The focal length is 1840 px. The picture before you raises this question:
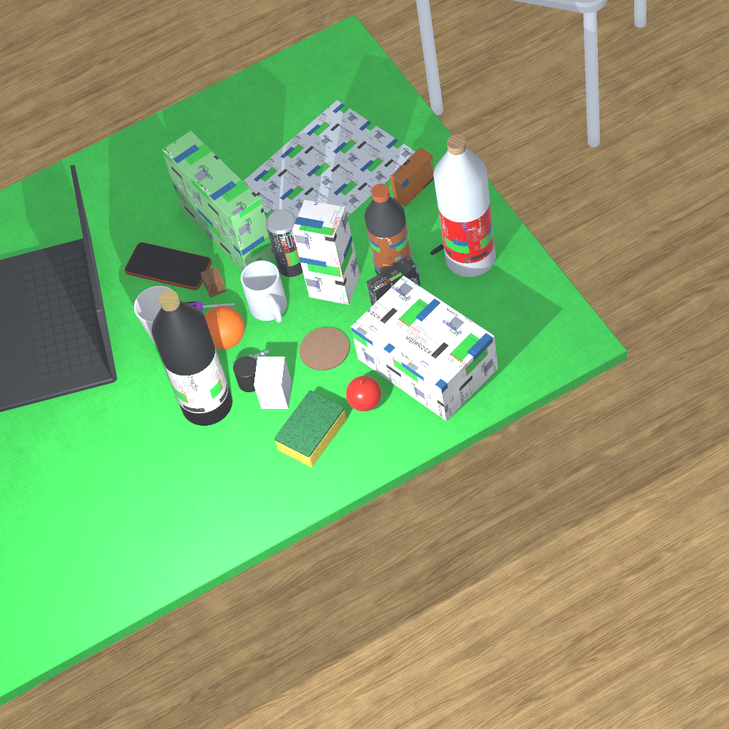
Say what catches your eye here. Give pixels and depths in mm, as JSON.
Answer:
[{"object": "sponge", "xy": [310, 428], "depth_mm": 3024}]

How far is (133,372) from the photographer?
3.176m

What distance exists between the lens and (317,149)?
3.403 metres

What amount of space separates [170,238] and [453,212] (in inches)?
22.42

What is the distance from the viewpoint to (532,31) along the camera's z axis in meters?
4.413

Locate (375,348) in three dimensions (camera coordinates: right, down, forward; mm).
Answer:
(17, -27, 3042)

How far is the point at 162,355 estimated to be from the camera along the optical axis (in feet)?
9.671

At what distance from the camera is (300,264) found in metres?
3.226

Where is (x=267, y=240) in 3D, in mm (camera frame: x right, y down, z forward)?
(-171, -218, 3229)

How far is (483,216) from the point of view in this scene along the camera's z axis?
3.080m

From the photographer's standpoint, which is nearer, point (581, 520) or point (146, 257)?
point (146, 257)

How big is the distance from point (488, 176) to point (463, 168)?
3.969ft

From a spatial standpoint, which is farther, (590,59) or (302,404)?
(590,59)

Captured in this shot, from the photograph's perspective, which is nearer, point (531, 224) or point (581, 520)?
point (581, 520)

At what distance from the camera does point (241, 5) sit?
15.029 feet

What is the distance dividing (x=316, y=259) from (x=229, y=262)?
0.235 m

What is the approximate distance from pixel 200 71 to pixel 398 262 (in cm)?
150.3

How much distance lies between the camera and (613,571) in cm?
360.3
